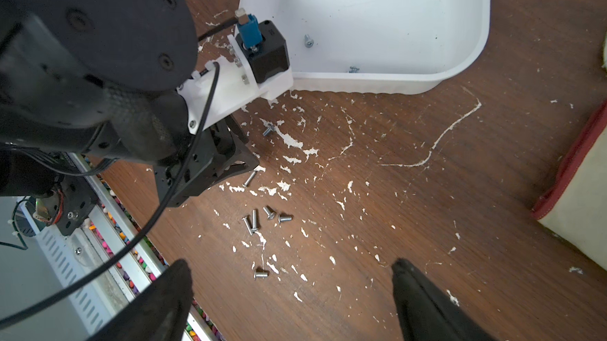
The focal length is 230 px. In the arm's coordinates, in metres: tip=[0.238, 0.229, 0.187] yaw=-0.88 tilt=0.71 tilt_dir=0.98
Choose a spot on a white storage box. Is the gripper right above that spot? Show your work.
White storage box: pixel (389, 3)
Where the gripper would land: (327, 225)
Offset right in the picture ≈ 0.084 m
Offset up in the picture ≈ 0.249 m
Picture right, in the arm's axes = (cos(yaw), sin(yaw)) = (cos(-0.88), sin(-0.88)) = (0.637, -0.771)
Picture up, in the arm's axes = (-sin(yaw), cos(yaw)) = (0.771, 0.637)
Move = offset right * picture right + offset up * picture up = 0.084 * (0.637, -0.771) + 0.249 * (0.771, 0.637) = (0.245, 0.094) m
Target = tip + move = (0.238, 0.229) + (0.245, 0.094) = (0.483, 0.323) m
Distance to move = sqrt(0.245^2 + 0.094^2) = 0.262 m
Lined up (within 0.02 m)? 0.262 >= 0.02, so no
